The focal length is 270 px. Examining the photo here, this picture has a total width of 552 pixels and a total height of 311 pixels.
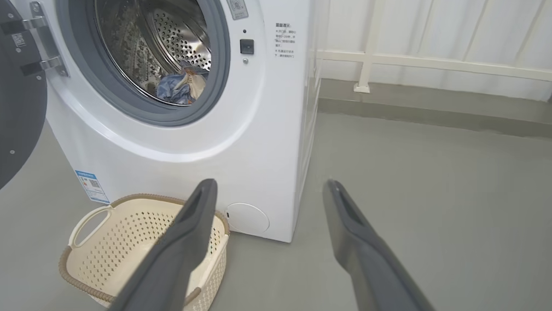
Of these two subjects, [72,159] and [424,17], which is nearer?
[72,159]

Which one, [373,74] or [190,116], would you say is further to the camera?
[373,74]

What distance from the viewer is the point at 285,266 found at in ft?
2.039

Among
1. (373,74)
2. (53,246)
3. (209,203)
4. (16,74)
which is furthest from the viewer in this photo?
(373,74)

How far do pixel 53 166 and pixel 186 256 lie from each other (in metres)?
1.149

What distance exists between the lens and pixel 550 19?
41.67 inches

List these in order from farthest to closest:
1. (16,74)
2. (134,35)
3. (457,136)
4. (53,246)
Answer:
1. (457,136)
2. (134,35)
3. (53,246)
4. (16,74)

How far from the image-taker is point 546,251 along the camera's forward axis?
2.224ft

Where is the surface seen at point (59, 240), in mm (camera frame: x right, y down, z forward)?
(-568, 223, 656)

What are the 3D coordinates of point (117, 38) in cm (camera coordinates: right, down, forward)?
(-42.0, -30.9, 69.1)

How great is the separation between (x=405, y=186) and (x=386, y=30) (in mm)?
744

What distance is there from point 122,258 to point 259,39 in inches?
22.86

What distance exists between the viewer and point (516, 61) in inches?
44.94

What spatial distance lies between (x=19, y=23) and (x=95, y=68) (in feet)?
0.445

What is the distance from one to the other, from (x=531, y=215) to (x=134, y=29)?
1.276m

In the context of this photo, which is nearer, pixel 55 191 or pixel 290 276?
pixel 290 276

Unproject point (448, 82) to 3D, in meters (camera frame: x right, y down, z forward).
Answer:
(0.838, -0.355, 1.353)

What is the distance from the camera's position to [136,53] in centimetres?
75.5

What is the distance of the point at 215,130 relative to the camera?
53.0 cm

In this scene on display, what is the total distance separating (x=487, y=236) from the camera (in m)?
0.713

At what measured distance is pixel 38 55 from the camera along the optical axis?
0.482 m

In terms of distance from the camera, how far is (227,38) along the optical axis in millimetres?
434

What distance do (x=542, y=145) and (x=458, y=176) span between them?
0.509 meters
